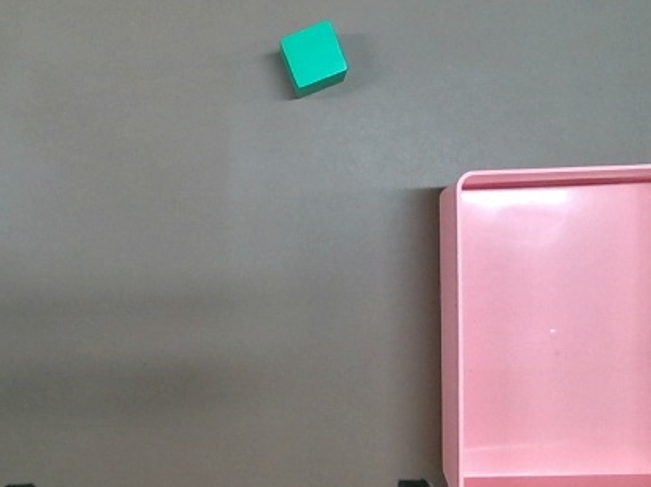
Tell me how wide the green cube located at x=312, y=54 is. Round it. 5cm
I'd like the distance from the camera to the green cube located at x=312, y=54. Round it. 56cm
